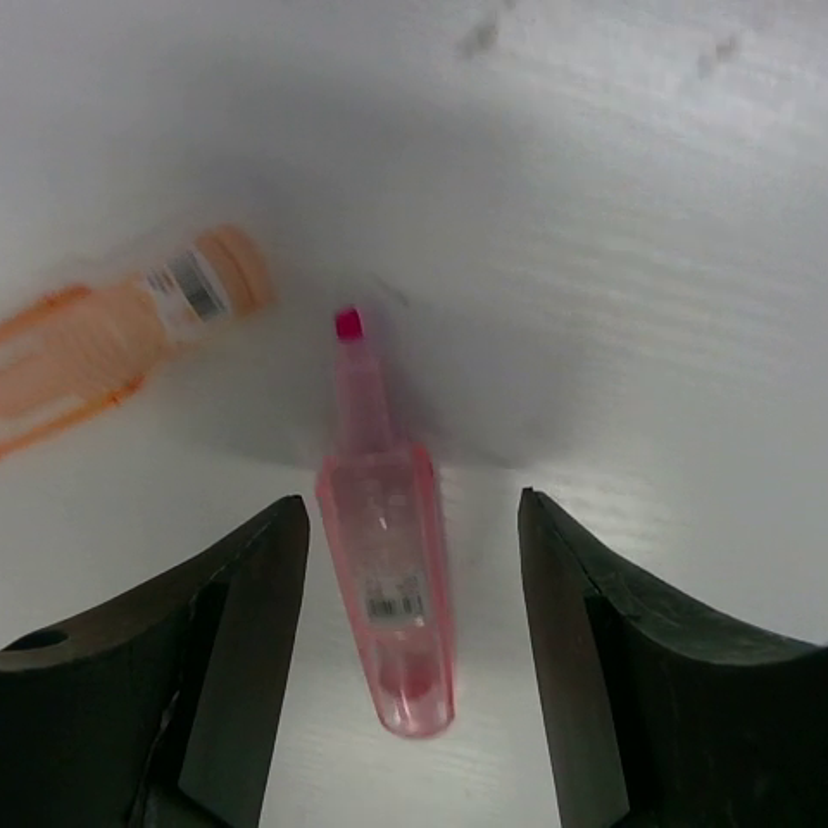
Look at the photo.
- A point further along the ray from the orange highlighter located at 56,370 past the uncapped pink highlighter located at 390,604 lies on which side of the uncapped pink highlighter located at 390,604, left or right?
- right
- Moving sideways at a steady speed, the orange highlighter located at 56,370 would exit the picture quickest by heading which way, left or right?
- left
